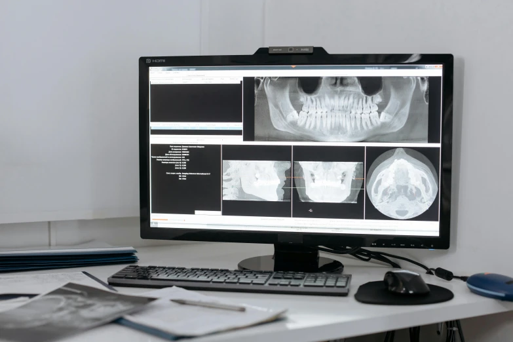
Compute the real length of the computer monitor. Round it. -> Lengthwise, the computer monitor comes in at around 0.6 m.
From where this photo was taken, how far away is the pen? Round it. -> Relative to the camera, the pen sits at a depth of 1.2 m.
